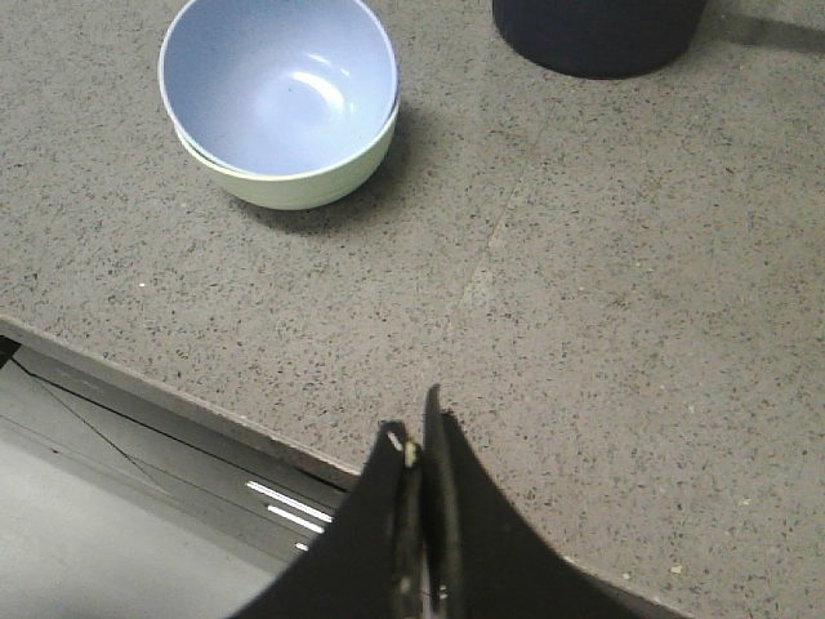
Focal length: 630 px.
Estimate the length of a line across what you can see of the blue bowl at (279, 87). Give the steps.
Actual span: about 13.1 cm
Opposite edges: (161, 88), (397, 88)
Apparent span = 397 - 161 = 236 px
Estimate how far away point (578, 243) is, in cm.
38.2
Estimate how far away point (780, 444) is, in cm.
31.1
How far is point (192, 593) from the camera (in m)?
1.013
